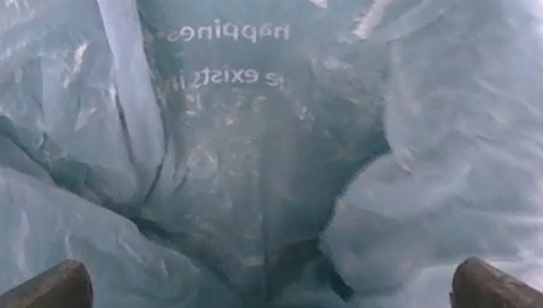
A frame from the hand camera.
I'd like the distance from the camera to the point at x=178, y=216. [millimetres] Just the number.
412

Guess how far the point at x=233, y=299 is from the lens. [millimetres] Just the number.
426

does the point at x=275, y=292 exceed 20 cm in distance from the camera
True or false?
True

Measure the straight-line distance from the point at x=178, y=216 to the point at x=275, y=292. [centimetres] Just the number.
8.4

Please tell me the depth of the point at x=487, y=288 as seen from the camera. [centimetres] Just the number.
12.4

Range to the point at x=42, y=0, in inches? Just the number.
9.9

